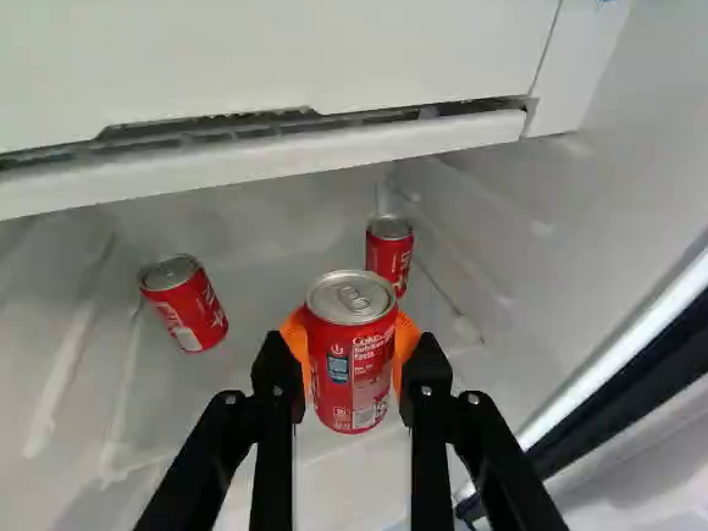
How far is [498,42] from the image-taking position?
140 millimetres

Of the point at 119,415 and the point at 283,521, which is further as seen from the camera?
the point at 119,415

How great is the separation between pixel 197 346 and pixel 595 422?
383mm

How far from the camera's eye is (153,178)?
0.129 m

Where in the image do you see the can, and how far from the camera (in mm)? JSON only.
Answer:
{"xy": [353, 382], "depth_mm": 169}

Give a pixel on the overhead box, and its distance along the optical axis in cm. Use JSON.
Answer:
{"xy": [245, 48], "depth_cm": 10.7}

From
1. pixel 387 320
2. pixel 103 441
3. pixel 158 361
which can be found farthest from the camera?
pixel 158 361

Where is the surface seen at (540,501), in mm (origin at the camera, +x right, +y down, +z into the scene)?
(56, 71, 83)

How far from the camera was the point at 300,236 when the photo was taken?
1.570 feet

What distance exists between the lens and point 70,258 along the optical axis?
0.271 m

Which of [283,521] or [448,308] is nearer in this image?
[283,521]

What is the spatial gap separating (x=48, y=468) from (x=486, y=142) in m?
0.363

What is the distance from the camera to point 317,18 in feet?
0.361

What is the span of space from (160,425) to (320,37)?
339 mm

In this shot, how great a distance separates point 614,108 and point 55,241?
0.437 meters

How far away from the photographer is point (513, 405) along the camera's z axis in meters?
0.315

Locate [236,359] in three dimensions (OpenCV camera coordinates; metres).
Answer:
(-0.138, 0.111, 0.340)

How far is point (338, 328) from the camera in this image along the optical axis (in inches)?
5.93

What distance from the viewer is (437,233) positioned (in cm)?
37.5
